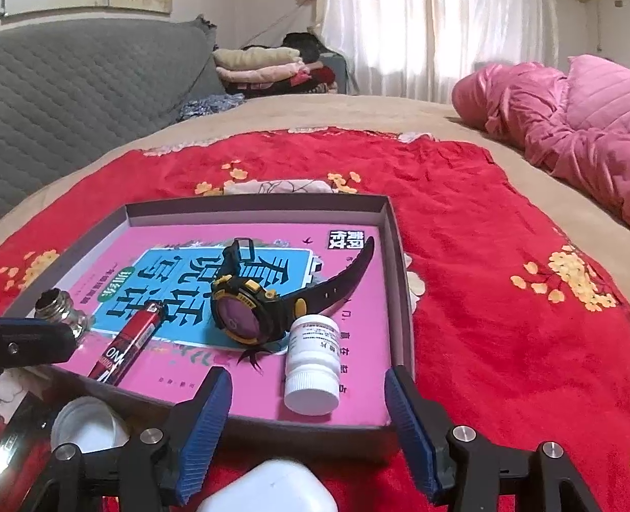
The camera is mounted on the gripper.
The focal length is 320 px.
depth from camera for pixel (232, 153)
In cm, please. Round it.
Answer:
Pixel (232, 153) sits about 53 cm away.
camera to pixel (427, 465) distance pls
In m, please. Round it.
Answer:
Roughly 0.06 m.
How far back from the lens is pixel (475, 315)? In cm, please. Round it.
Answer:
19 cm, roughly.
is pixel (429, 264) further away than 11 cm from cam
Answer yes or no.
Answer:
yes
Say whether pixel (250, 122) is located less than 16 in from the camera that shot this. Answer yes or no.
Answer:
no
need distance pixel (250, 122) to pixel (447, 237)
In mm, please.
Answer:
Around 769 mm, point to point.
